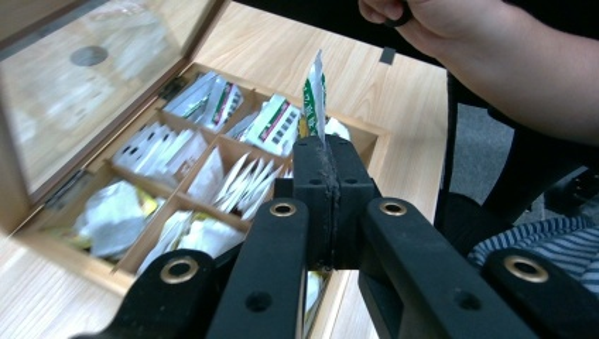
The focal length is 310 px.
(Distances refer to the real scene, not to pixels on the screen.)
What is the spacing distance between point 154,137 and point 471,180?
121.1 cm

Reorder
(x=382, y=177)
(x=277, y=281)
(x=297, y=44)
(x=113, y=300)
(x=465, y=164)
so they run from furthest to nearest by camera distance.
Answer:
(x=465, y=164) > (x=297, y=44) > (x=382, y=177) > (x=113, y=300) > (x=277, y=281)

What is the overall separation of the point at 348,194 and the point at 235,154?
0.218m

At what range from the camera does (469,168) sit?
122.1cm

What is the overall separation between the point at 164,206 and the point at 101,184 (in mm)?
63

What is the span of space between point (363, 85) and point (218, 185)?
0.923 ft

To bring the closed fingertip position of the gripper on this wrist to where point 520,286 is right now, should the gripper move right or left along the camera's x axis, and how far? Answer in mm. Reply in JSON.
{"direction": "right", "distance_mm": 30}

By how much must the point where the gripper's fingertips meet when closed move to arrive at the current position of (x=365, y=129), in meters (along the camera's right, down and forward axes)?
(0.055, -0.042, 0.193)

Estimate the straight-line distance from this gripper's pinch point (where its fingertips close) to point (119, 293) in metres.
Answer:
0.173

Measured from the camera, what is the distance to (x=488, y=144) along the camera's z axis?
1312mm

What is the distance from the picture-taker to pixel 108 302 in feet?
0.843

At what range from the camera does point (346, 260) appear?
0.090 meters

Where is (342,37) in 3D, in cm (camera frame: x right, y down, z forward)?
(7.5, -23.1, 53.4)

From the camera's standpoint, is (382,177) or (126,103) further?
(382,177)

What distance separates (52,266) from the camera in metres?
0.270

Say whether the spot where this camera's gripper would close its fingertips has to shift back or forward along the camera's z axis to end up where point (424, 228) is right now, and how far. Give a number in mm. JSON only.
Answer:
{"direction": "back", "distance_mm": 41}

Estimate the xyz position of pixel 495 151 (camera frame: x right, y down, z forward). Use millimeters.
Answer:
(828, -76, 1291)

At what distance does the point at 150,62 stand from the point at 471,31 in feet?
0.910

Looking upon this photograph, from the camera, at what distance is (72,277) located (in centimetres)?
26.6

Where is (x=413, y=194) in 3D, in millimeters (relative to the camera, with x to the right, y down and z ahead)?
(132, 28, 357)

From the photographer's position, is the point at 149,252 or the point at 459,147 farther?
the point at 459,147

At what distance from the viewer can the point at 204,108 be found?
303 millimetres

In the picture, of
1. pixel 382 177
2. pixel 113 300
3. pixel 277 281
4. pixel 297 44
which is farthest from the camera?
pixel 297 44

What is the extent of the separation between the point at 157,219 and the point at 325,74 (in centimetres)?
33.6

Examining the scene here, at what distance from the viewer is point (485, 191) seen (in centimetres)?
116.5

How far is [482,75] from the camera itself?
292 mm

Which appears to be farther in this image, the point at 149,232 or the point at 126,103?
the point at 126,103
